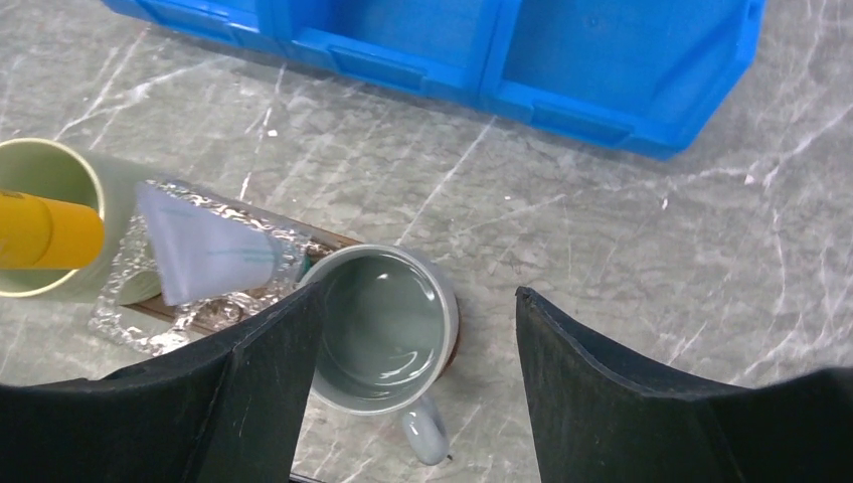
Q1. What's the distance to the blue bin near (614, 72) from the camera position? Reply in plain English.
A1. Roughly 36.7 cm from the viewpoint.

Q2. Would a 5 cm advance of the TCP along its approach vector fall short of the yellow tube? Answer yes or no.
A2. no

Q3. Would the gripper have to move left or right to meet the blue bin near (614, 72)? Reply in plain English.
A3. Right, judging by the image.

Q4. How far should the hand move laterally to line up with the yellow tube? Reply in plain English.
A4. 14.5 cm left, approximately.

